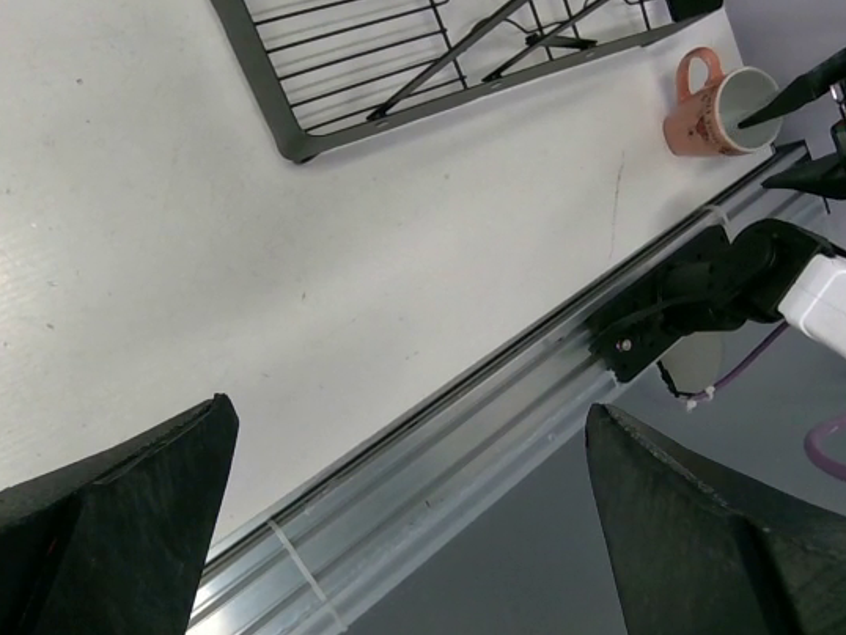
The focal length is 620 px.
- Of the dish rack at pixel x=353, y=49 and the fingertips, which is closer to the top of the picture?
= the dish rack at pixel x=353, y=49
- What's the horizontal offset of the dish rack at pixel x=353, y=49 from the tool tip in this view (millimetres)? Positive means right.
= -54
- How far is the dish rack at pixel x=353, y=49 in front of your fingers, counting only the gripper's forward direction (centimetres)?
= 34.4
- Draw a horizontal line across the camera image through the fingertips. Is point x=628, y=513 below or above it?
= below
